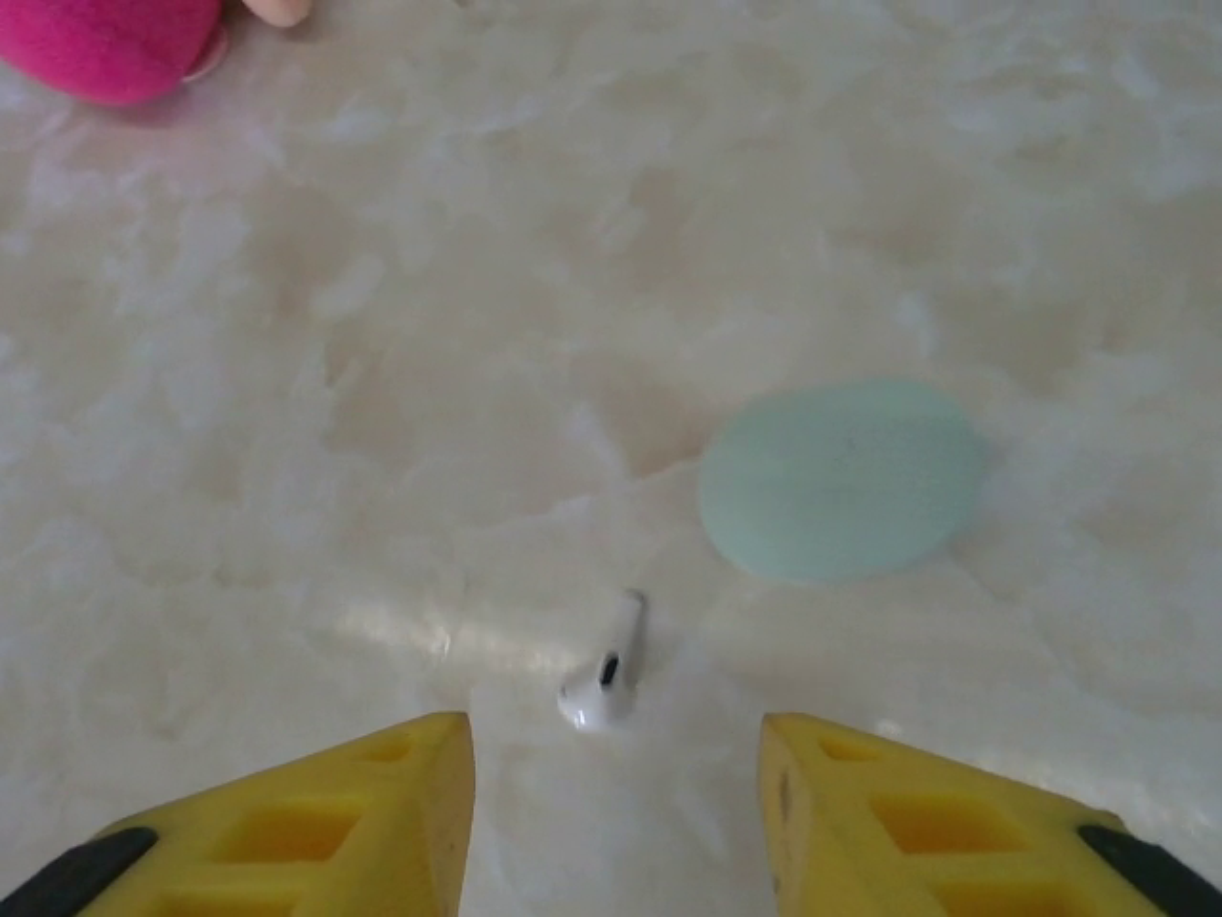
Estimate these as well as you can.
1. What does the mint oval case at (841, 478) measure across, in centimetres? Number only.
4.1
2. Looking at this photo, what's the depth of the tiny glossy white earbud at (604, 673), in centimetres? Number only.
17.4
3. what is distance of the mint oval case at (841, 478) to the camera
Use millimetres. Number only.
157
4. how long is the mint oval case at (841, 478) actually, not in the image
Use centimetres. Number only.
5.9
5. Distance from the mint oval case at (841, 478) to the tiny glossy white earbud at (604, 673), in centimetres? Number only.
6.9
